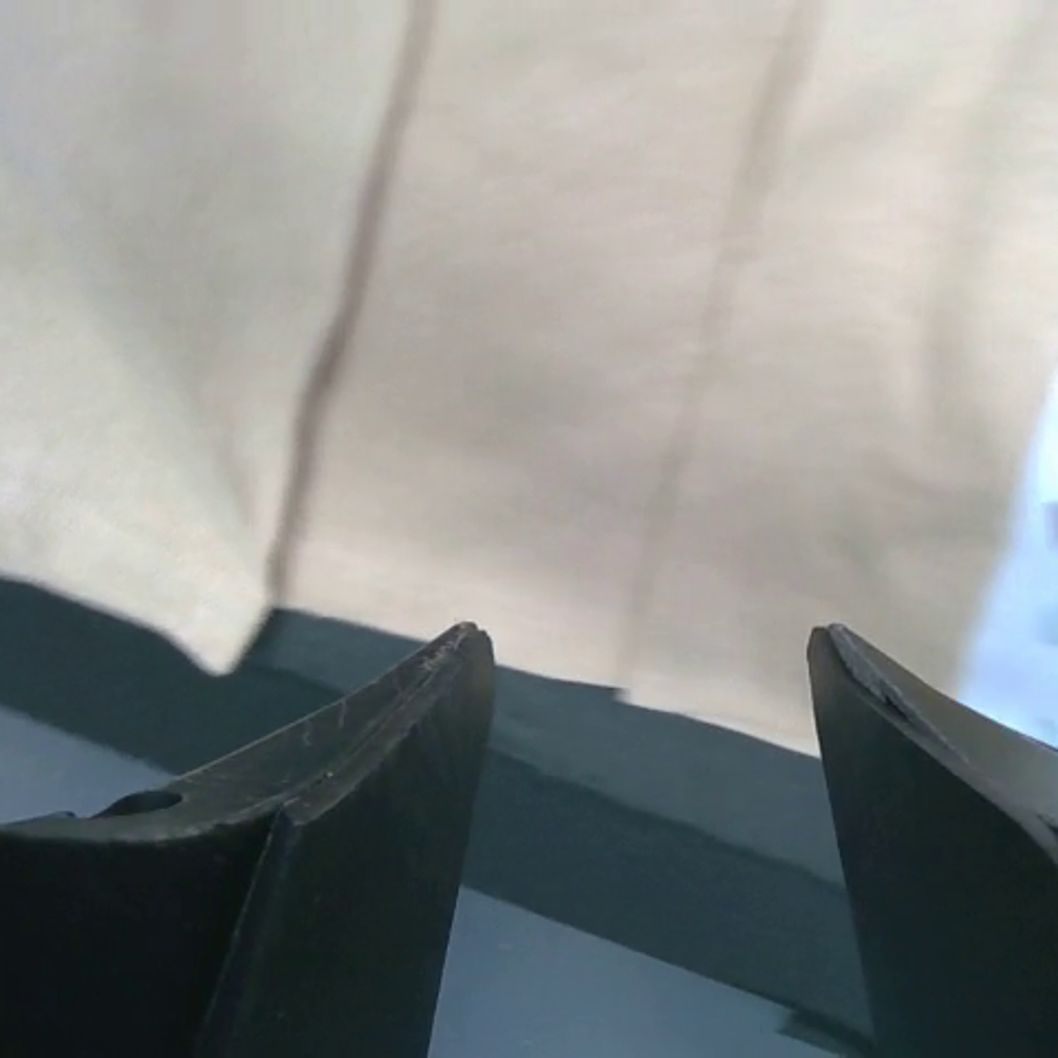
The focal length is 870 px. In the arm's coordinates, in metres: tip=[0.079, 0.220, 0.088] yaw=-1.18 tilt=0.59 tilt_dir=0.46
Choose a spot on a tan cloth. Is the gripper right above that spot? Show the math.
Tan cloth: at (618, 336)
Where the gripper would land: (667, 524)
Offset right in the image ~ -0.012 m
Offset up in the image ~ 0.048 m
Image right, in the arm's axes = (cos(yaw), sin(yaw)) = (cos(-1.18), sin(-1.18)) = (0.381, -0.925)
Image up, in the arm's axes = (-sin(yaw), cos(yaw)) = (0.925, 0.381)
Move = offset right * image right + offset up * image up = -0.012 * (0.381, -0.925) + 0.048 * (0.925, 0.381) = (0.040, 0.029) m
Target = tip + move = (0.079, 0.220) + (0.040, 0.029) = (0.119, 0.249) m
Distance to move = sqrt(0.040**2 + 0.029**2) = 0.049 m
Lined up (within 0.02 m)? 0.049 >= 0.02, so no
